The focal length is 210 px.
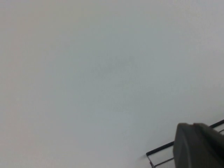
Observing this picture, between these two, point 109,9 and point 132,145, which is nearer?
point 109,9

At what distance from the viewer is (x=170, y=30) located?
543 millimetres

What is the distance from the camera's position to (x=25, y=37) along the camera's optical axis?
18.77 inches

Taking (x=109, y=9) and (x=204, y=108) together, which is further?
(x=204, y=108)

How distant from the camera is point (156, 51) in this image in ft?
1.817

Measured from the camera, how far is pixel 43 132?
1.851ft

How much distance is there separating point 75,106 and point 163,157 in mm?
344

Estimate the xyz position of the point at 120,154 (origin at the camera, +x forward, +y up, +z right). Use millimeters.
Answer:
(647, -208, 31)

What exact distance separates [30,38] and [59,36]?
6.2 cm

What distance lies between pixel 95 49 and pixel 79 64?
0.174 ft

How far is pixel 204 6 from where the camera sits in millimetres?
542

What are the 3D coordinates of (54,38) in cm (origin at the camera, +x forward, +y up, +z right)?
(48.9, 11.1, -12.9)

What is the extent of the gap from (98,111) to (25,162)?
24.1 cm

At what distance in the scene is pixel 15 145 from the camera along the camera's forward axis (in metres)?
0.558

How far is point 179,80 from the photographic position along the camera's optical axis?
1.973 ft

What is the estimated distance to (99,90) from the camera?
557mm
